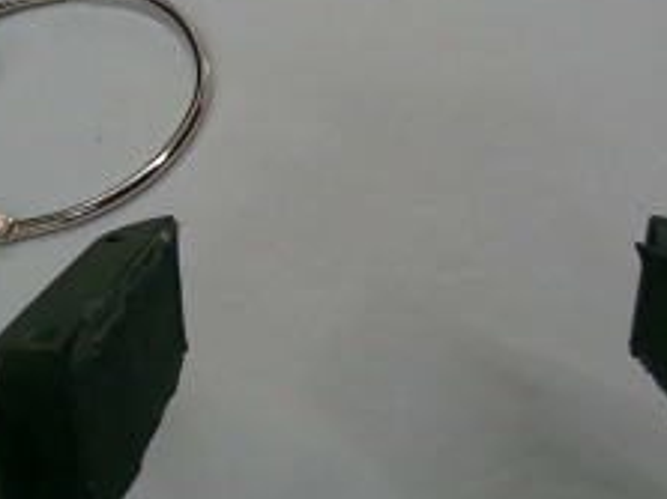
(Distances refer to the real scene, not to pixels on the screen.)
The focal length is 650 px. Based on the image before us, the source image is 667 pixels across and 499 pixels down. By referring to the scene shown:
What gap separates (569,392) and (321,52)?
0.106 meters

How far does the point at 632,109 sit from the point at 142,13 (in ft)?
0.448

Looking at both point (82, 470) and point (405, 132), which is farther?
point (405, 132)

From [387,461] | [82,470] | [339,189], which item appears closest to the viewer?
[82,470]

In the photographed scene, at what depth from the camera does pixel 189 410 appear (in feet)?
0.427

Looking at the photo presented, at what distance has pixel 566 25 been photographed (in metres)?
0.172

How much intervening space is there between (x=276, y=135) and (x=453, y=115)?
0.044m

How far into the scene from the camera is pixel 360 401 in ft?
0.421

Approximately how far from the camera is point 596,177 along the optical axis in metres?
0.148

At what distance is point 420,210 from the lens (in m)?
0.148

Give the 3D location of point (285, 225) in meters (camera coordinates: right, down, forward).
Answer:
(-0.011, -0.006, 0.149)

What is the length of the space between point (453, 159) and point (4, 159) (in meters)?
0.112

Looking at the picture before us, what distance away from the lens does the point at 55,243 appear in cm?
15.1

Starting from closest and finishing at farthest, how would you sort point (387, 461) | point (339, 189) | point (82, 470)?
1. point (82, 470)
2. point (387, 461)
3. point (339, 189)

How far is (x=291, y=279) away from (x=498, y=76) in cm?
7.6

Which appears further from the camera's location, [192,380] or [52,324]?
[192,380]

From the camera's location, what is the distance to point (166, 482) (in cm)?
12.4

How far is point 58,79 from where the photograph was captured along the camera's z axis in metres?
0.177

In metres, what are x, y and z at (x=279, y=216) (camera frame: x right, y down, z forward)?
(-0.012, -0.008, 0.150)

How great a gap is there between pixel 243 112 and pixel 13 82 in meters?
0.066

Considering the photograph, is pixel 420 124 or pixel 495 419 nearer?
pixel 495 419

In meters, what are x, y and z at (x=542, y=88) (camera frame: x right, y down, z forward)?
(0.053, -0.041, 0.162)

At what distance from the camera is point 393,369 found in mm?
131
